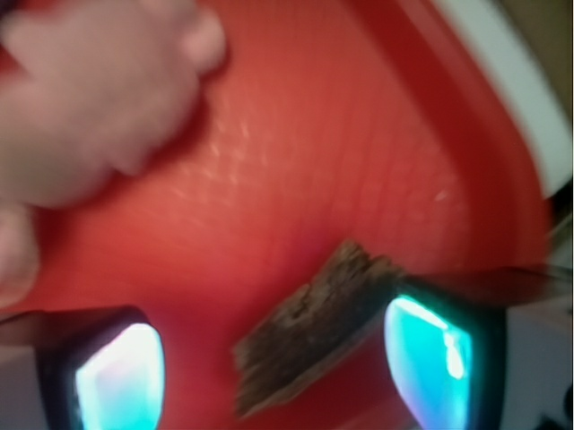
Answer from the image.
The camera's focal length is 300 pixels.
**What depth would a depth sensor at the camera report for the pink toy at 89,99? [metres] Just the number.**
0.065

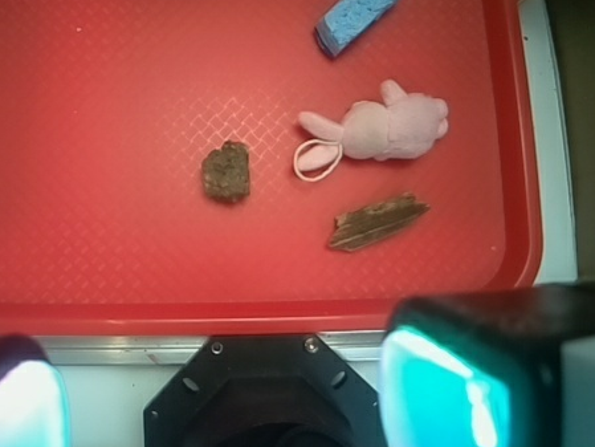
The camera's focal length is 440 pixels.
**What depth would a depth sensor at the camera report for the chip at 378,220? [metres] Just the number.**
0.291

